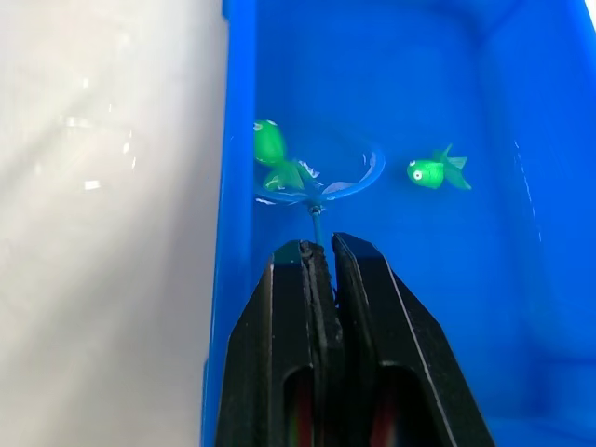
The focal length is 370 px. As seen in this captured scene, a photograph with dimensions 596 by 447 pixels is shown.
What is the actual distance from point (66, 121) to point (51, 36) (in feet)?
0.198

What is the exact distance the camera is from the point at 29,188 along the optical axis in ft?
0.623

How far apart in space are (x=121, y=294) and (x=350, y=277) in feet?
0.512

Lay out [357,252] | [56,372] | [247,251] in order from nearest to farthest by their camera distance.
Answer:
[357,252], [247,251], [56,372]

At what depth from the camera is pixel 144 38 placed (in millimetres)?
236

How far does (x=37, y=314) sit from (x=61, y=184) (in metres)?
0.068

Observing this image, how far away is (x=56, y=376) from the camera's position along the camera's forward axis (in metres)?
0.170

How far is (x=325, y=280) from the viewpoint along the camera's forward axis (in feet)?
0.235

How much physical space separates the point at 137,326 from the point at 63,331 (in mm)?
34

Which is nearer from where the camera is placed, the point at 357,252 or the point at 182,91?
the point at 357,252

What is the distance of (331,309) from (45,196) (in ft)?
0.623

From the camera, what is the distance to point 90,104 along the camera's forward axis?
0.212m

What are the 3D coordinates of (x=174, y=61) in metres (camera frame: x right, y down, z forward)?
(-0.081, -0.105, 0.236)

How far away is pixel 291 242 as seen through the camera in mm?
82

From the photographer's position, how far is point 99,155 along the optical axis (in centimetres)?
20.5

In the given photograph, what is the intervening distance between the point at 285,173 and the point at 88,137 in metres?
0.118

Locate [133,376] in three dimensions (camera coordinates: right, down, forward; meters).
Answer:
(-0.081, 0.075, 0.177)

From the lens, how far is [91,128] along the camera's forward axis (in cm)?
20.8

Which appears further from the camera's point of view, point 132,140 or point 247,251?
point 132,140

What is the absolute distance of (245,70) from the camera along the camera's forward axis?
0.137m

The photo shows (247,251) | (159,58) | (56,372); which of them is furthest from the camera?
(159,58)

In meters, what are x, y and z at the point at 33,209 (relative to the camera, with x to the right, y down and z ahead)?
(-0.139, -0.007, 0.187)
